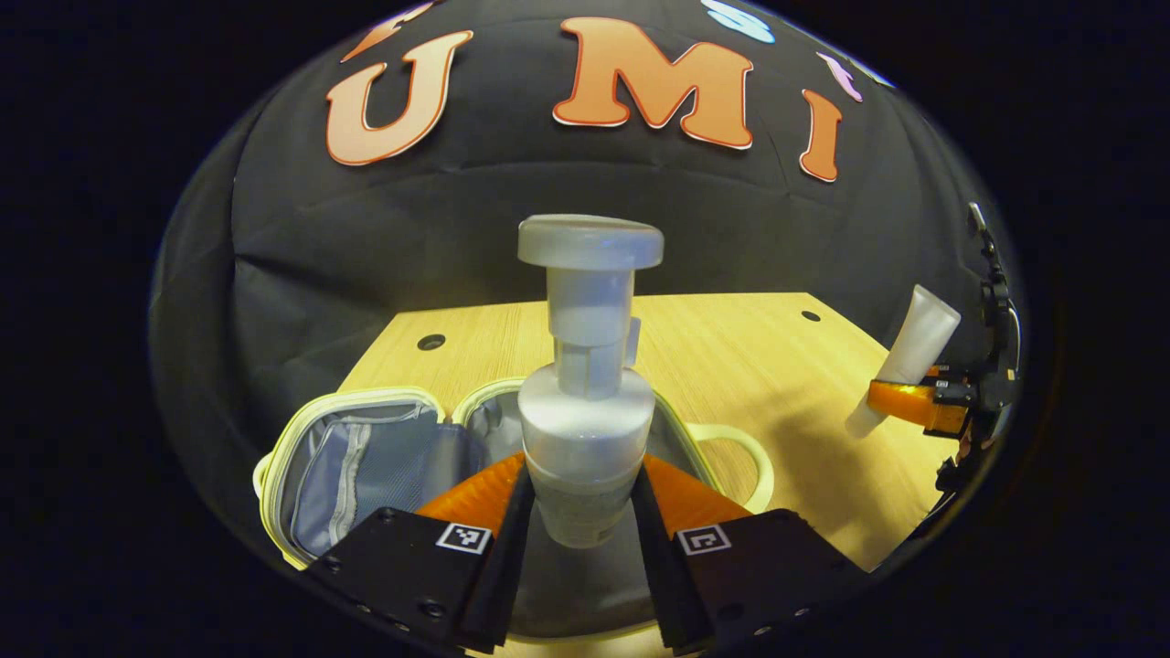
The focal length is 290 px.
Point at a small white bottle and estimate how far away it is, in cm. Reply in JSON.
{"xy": [587, 398], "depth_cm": 9.3}
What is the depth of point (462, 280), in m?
0.553
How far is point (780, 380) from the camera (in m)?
0.401
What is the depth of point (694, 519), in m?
0.078
